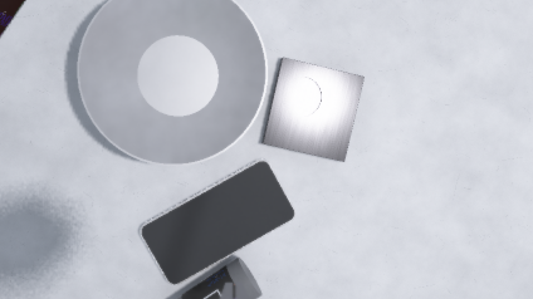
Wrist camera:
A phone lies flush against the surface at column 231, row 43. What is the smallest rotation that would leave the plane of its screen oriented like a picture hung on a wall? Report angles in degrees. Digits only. 37
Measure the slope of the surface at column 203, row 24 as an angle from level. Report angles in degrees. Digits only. 52
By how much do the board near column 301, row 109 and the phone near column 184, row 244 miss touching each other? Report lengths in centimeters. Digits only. 1.7
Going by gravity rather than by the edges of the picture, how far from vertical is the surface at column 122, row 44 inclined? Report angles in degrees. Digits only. 38
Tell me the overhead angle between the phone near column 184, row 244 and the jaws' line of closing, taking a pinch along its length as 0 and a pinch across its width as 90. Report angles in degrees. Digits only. 28
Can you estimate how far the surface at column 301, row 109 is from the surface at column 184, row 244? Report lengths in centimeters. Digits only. 19.3
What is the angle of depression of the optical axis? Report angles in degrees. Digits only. 81
